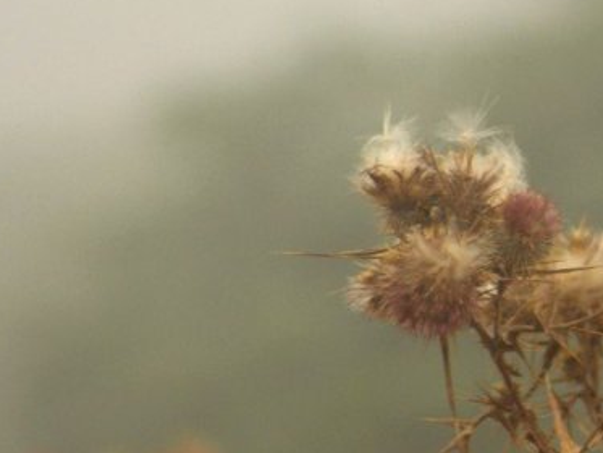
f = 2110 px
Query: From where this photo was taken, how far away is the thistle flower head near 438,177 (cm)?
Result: 45.3 centimetres.
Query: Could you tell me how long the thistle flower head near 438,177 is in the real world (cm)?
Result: 3.6 centimetres.
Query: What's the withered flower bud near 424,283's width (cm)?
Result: 2.9 centimetres.
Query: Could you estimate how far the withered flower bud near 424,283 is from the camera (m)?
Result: 0.430 metres.
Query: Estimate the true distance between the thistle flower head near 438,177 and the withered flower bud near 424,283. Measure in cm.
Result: 3.2 centimetres.
